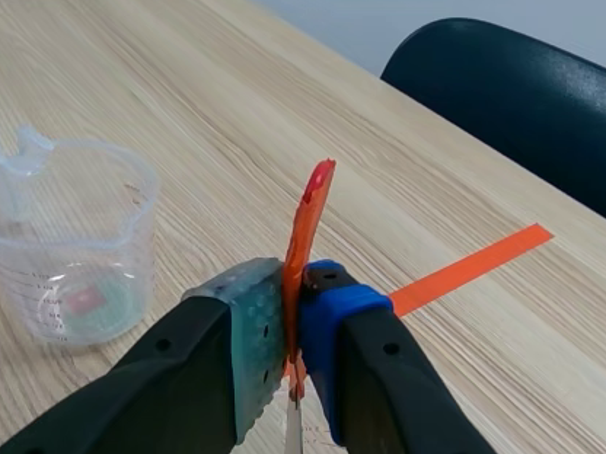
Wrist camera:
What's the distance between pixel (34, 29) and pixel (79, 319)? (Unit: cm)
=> It comes to 48.1cm.
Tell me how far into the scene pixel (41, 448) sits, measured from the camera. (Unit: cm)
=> Around 6.5cm.
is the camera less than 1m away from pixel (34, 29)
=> Yes.
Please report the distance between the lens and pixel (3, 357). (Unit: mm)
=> I'd estimate 319mm.
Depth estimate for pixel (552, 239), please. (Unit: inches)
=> The camera is 17.1in from pixel (552, 239).
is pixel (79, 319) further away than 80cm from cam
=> No.
